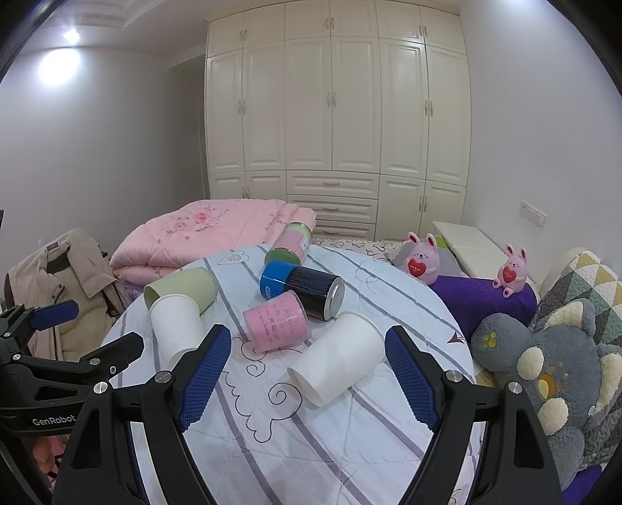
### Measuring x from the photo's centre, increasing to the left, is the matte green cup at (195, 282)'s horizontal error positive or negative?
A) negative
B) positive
B

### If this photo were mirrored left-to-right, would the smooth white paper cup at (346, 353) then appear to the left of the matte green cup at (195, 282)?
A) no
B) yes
B

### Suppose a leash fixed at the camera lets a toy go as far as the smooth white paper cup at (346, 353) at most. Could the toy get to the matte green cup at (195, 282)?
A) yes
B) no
B

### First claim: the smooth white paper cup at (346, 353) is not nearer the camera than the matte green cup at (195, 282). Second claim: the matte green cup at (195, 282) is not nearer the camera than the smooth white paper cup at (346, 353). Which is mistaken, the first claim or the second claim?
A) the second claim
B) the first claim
B

